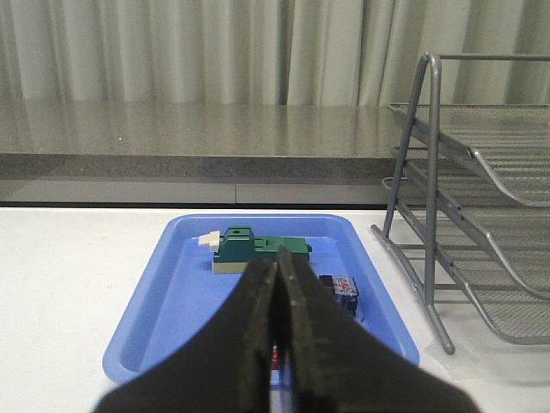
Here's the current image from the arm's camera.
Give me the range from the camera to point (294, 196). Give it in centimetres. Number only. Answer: 73.9
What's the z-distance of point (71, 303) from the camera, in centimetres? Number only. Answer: 46.7
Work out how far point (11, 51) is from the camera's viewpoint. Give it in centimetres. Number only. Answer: 121.8
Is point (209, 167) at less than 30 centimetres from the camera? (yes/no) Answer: no
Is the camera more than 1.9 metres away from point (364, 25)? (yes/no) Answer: no
